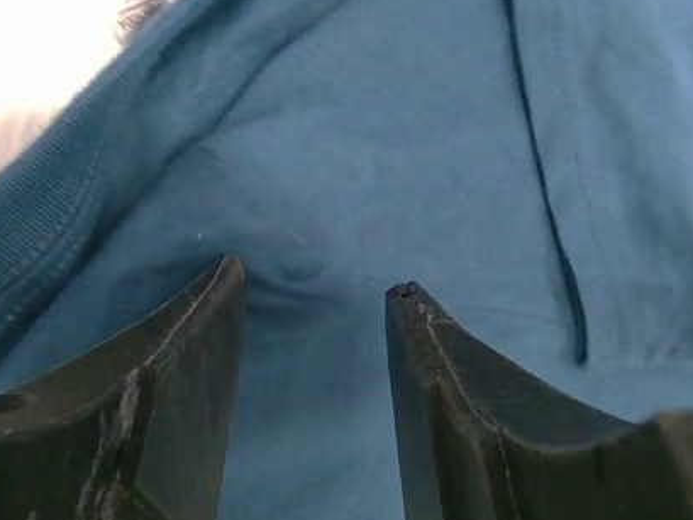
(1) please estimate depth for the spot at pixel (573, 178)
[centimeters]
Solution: 21.0 centimeters
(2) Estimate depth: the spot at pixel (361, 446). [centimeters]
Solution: 18.4 centimeters
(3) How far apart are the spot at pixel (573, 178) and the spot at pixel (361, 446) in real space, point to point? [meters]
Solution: 0.106 meters
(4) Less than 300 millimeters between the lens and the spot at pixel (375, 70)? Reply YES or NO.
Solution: YES
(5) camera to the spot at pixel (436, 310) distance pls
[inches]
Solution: 4.8 inches
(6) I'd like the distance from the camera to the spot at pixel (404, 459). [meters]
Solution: 0.123 meters
